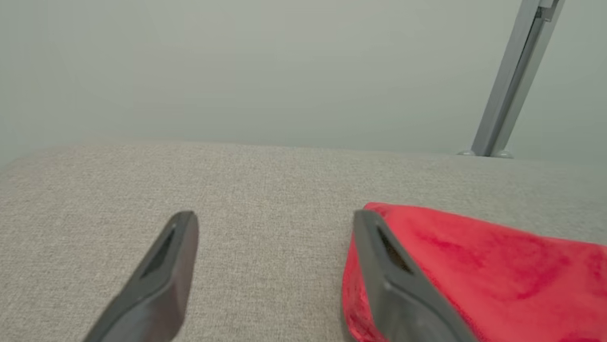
- more distant of the spot at [93, 164] / the spot at [414, 113]: The spot at [414, 113]
- measured depth of the spot at [101, 241]: 10.2 in
- range to the spot at [593, 11]: 24.8 in
- the spot at [30, 225]/the spot at [92, 7] farther from lens: The spot at [92, 7]
- depth reading for the spot at [99, 29]: 24.3 in
